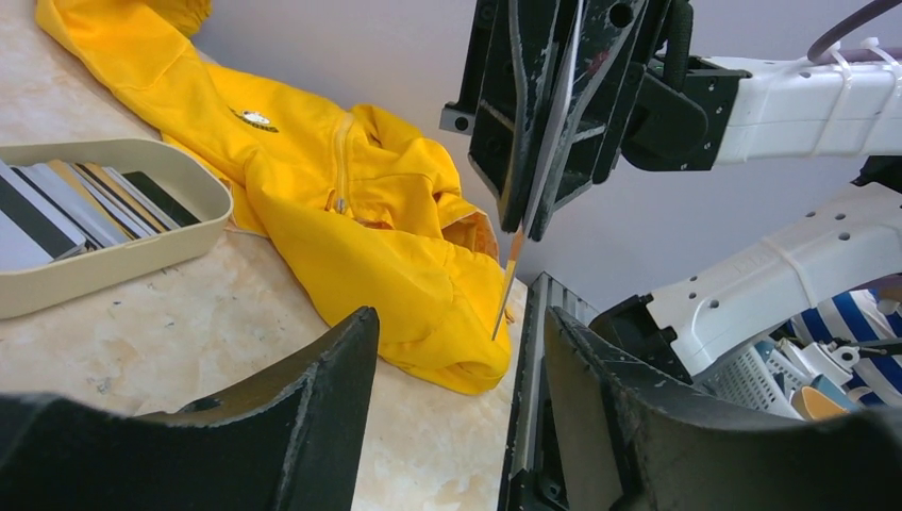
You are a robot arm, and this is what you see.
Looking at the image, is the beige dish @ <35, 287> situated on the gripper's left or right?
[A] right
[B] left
[B]
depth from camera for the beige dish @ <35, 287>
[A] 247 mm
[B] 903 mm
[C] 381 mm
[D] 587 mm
[A]
